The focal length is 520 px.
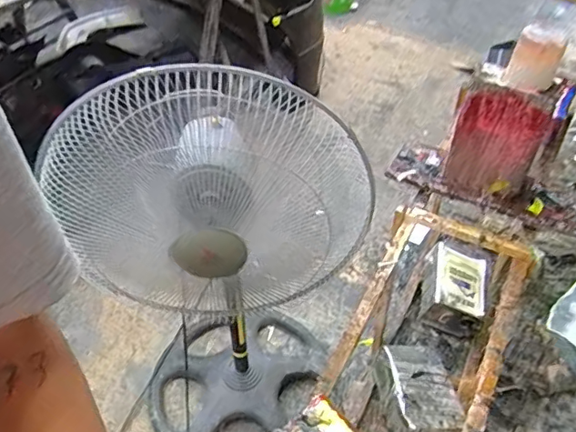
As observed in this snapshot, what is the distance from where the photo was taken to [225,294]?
3.330ft

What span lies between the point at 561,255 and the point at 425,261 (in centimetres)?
49.1

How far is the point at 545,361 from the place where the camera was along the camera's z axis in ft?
4.76

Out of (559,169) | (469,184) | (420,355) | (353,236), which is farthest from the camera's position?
(559,169)

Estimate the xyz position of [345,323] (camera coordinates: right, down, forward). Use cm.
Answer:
(16.9, 31.6, 152.5)

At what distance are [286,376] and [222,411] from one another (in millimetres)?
187

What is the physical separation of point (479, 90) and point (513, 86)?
62mm

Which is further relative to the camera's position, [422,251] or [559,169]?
[559,169]

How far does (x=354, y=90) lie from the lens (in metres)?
2.47

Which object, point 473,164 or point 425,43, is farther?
point 425,43

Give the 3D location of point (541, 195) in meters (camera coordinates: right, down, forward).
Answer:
(0.558, -0.043, 1.149)

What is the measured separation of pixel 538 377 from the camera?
1.39 meters

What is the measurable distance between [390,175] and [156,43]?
72.23 inches

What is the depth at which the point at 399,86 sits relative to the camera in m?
2.48

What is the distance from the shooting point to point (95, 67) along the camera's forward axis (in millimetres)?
2497

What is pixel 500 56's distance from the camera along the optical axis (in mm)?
1236

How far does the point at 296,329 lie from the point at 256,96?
965mm

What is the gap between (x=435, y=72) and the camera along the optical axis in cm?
260.3

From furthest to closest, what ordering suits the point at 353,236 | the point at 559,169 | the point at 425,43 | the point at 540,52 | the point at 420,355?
the point at 425,43
the point at 559,169
the point at 420,355
the point at 540,52
the point at 353,236

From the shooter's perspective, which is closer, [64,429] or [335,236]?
[64,429]

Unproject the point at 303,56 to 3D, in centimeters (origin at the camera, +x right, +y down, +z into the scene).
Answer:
(6.4, -65.3, 218.0)

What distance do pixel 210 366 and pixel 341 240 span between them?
2.235 ft

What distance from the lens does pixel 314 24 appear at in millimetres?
2094
